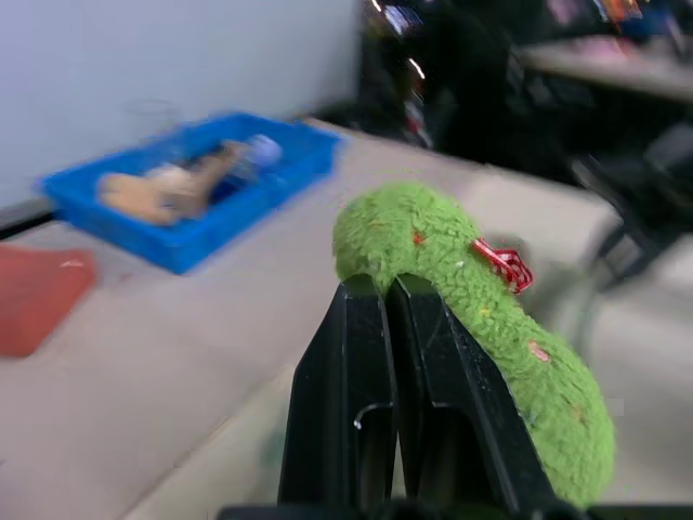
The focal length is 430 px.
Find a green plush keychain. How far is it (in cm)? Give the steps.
Pixel: (403, 228)
Edge pixels: (357, 198), (613, 454)
Apparent size = √((613 - 357)² + (454 - 198)²) = 362 px
True size ≈ 9.0 cm
Distance = focal length · true size / apparent size = 430 · 9.0 / 362 = 10.7 cm
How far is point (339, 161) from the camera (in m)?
0.726
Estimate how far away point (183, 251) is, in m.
0.449
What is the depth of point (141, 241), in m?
0.468
